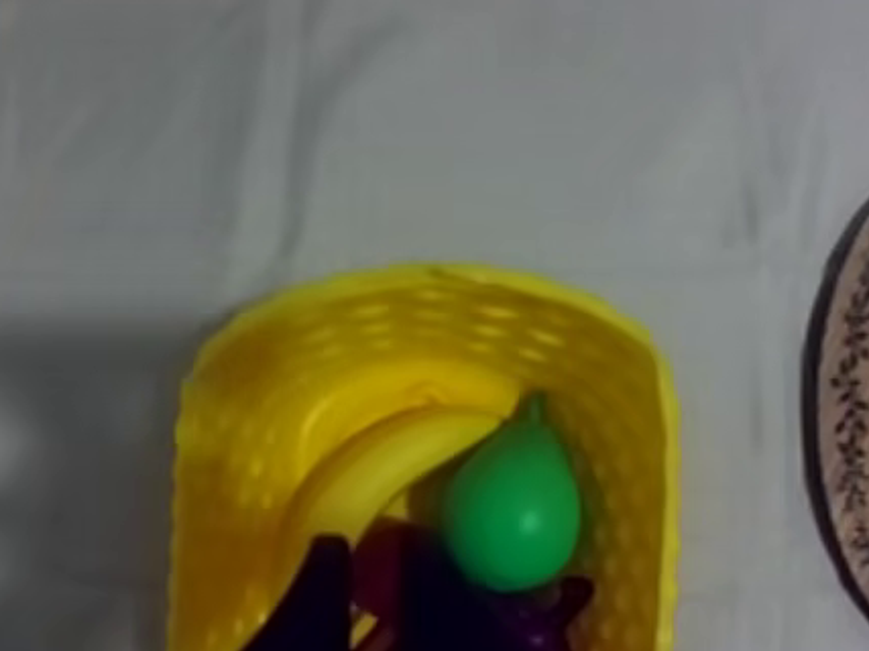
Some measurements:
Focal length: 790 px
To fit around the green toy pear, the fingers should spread 61mm.
